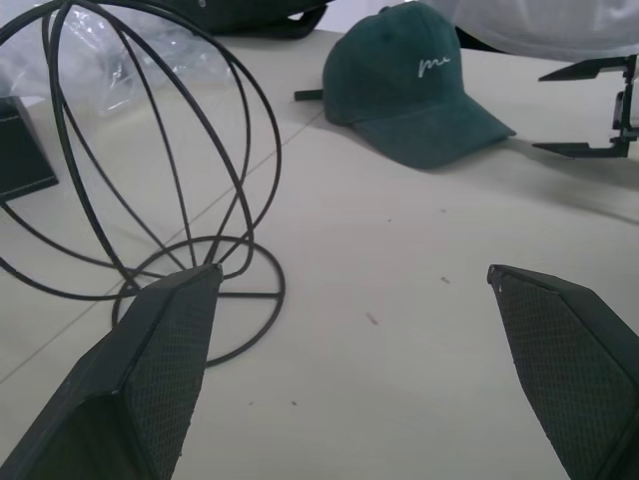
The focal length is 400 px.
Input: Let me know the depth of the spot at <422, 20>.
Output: roughly 413 mm
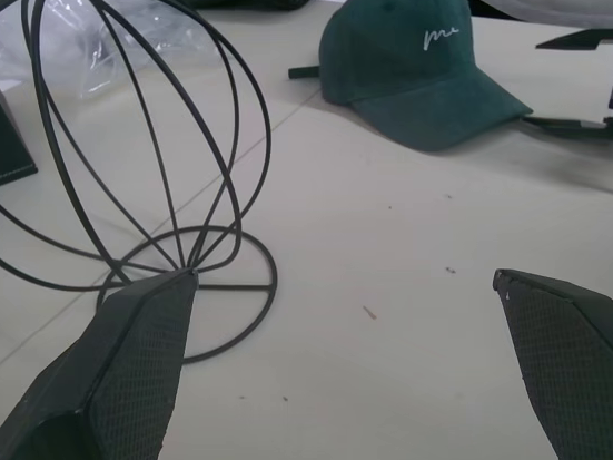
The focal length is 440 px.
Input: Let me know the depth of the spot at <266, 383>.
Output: roughly 240 mm
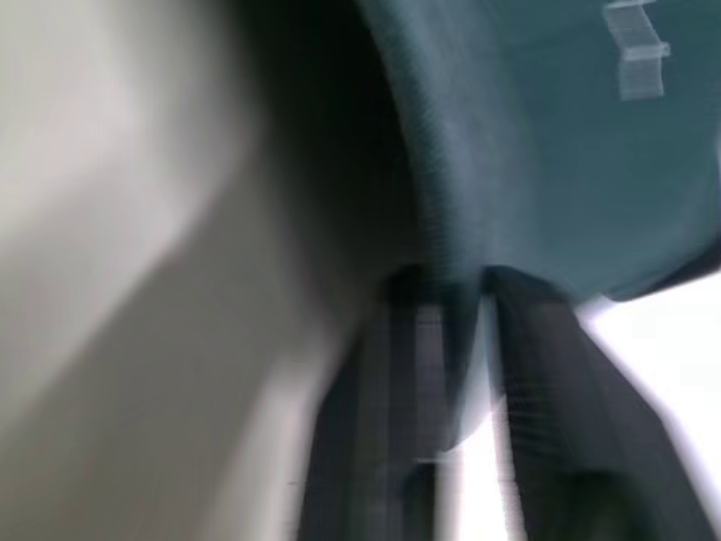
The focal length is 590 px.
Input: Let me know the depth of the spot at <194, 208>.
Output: roughly 104 mm
